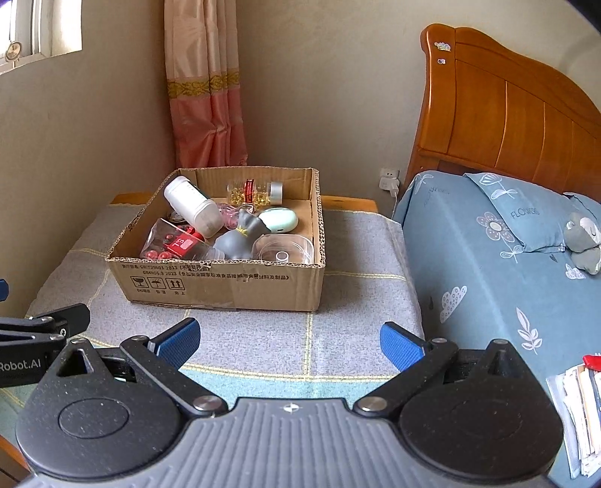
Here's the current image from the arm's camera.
Input: Is the grey checked cloth seen at (x=338, y=240) nearer the camera than pixel (x=441, y=309), or is it the reverse?
Output: The grey checked cloth seen at (x=338, y=240), it seems.
Input: Quick one: pixel (x=85, y=264) nearer the lens than pixel (x=337, y=124)? Write 1 for yes and 0 for no.
Output: 1
Input: Work out how far pixel (x=416, y=134) is from the camera's viewpoint. (Unit: inches)
Output: 37.9 in.
Input: I'd like the distance from the camera to pixel (x=153, y=347). (Unit: inches)
Output: Roughly 3.5 in.
